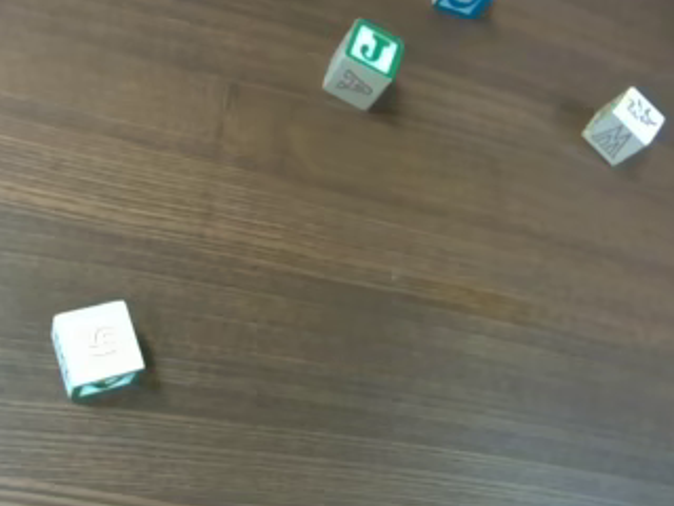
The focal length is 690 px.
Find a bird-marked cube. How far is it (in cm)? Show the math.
Position in the image: (624, 127)
Opposite edges: (604, 107), (643, 146)
Size in the image = sqrt((643 - 604)^2 + (146 - 107)^2) = 55 px
Physical size ≈ 3.4 cm
Depth = focal length * physical size / size in the image = 690 * 3.4 / 55 = 42.7 cm
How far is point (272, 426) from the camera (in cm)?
31.9
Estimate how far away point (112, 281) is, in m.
0.315
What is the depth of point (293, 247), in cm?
35.0
